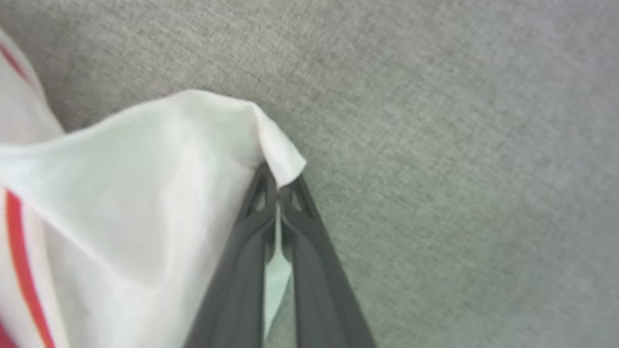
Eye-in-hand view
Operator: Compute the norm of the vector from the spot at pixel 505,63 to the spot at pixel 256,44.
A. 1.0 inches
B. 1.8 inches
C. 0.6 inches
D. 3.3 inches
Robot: D. 3.3 inches
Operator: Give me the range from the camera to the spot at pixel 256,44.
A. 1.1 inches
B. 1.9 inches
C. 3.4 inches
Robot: C. 3.4 inches
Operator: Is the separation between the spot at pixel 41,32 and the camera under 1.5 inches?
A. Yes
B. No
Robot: B. No
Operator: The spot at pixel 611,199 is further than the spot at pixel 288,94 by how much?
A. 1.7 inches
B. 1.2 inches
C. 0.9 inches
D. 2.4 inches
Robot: A. 1.7 inches
